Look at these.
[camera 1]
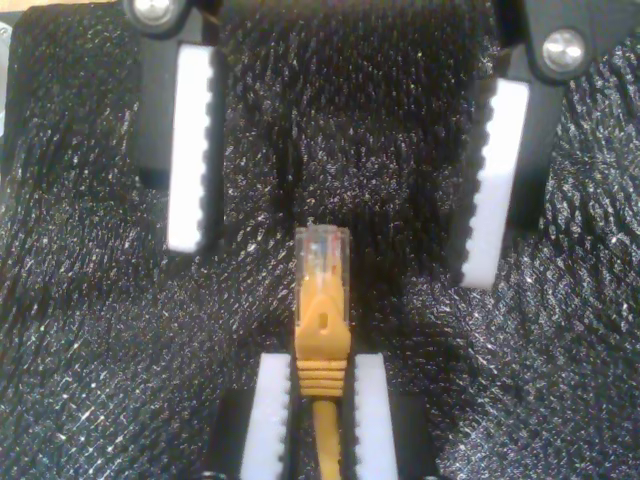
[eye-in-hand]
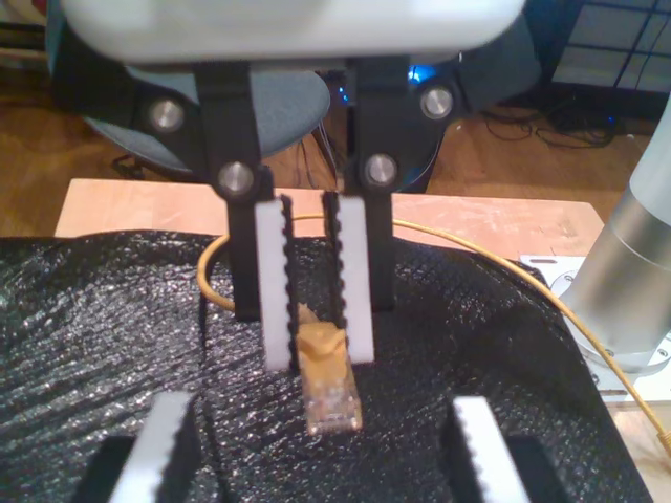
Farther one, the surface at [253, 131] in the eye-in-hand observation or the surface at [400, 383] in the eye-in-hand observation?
surface at [400, 383] in the eye-in-hand observation
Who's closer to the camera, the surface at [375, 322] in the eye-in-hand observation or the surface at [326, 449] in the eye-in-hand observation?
surface at [326, 449] in the eye-in-hand observation
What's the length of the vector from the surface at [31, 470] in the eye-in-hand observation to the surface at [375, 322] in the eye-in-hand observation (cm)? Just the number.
27
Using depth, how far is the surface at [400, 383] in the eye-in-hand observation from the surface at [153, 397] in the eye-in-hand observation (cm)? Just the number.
18
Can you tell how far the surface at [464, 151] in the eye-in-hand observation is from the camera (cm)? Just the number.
246
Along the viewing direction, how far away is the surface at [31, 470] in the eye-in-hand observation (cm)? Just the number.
39
